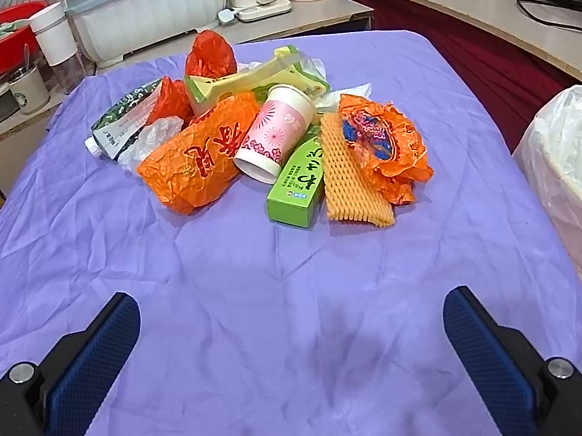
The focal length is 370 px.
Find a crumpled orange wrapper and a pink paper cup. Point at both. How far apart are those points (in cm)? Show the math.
Crumpled orange wrapper: at (385, 144), depth ≈ 35.9 cm
Pink paper cup: at (279, 132), depth ≈ 35.4 cm
Difference across the image ≈ 10.5 cm
Depth difference = 35.9 − 35.4 = 0.5 cm
Distance = √(difference across the image² + depth difference²) = √(10.5² + 0.5²) = 10.5 cm
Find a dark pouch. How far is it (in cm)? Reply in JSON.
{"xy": [138, 97], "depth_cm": 45.0}
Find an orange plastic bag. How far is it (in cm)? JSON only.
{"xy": [197, 159], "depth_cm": 34.3}
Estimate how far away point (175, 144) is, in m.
0.332
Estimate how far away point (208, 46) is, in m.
0.449
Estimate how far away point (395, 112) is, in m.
0.376
